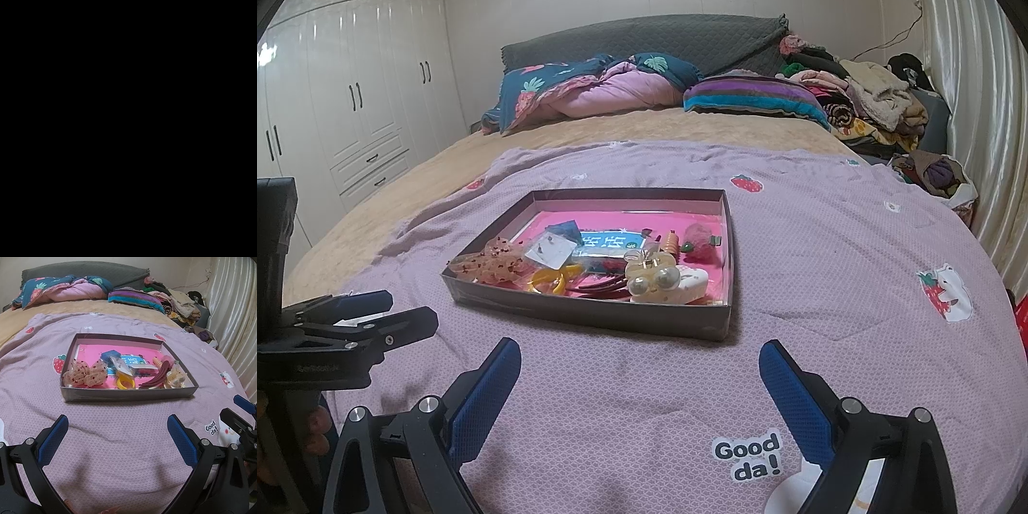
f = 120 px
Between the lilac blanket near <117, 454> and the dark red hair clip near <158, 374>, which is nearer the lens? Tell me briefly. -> The lilac blanket, it seems.
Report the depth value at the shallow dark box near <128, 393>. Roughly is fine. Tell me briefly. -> That's 22 cm.
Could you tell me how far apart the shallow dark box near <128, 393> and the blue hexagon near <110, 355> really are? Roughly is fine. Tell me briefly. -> Estimated: 12 cm.
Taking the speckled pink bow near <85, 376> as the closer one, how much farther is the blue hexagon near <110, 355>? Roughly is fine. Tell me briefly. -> The blue hexagon near <110, 355> is 7 cm farther back.
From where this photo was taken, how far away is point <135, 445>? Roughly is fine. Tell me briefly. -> About 18 cm.
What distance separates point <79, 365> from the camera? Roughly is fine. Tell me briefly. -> Approximately 24 cm.
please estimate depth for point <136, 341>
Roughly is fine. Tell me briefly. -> I'd estimate 39 cm.
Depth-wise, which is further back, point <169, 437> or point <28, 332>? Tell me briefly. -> That would be point <28, 332>.
